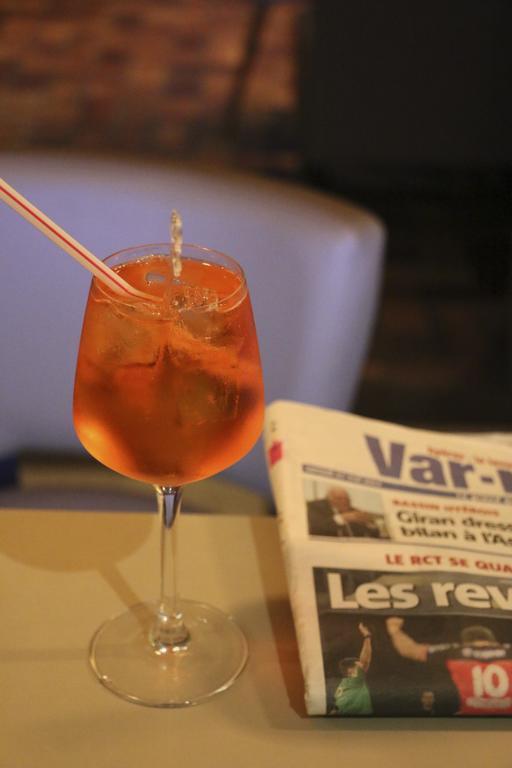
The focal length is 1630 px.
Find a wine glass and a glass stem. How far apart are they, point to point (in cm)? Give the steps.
Wine glass: at (169, 443), depth ~ 73.2 cm
Glass stem: at (169, 592), depth ~ 79.8 cm
Gap across the image ~ 7.5 cm
Depth gap = 79.8 - 73.2 = 6.6 cm
Total distance = sqrt(gap across the image**2 + depth gap**2) = sqrt(7.5**2 + 6.6**2) = 10.0 cm
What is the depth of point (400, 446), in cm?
87.6
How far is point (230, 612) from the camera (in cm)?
81.0
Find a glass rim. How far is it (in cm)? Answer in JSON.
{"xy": [164, 252], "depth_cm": 78.1}
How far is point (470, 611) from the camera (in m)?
0.770
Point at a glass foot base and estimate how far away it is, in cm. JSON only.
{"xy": [171, 666], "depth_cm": 77.4}
